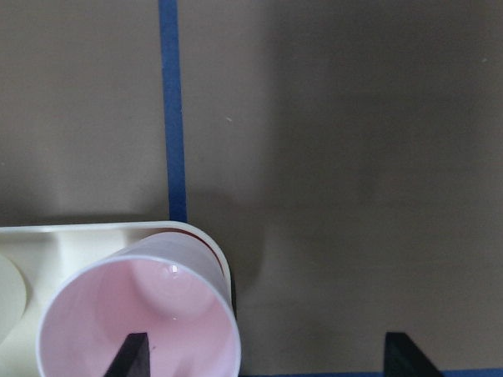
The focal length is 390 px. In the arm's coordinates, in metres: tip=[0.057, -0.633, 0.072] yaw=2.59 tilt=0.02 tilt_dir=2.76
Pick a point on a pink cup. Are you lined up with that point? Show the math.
Pink cup: pixel (163, 288)
Going straight down, the gripper lands at: (260, 285)
Error right in the image ≈ -0.057 m
Error up in the image ≈ 0.000 m
Image right, in the arm's axes = (cos(yaw), sin(yaw)) = (cos(2.59), sin(2.59)) = (-0.852, 0.524)
Image up, in the arm's axes = (-sin(yaw), cos(yaw)) = (-0.524, -0.852)
Move = error right * image right + error up * image up = -0.057 * (-0.852, 0.524) + 0.000 * (-0.524, -0.852) = (0.049, -0.030) m
New position = tip + move = (0.057, -0.633) + (0.049, -0.030) = (0.106, -0.663) m
Distance to move = sqrt(0.049^2 + (-0.030)^2) = 0.057 m
Lined up (within 0.02 m)? 0.057 >= 0.02, so no
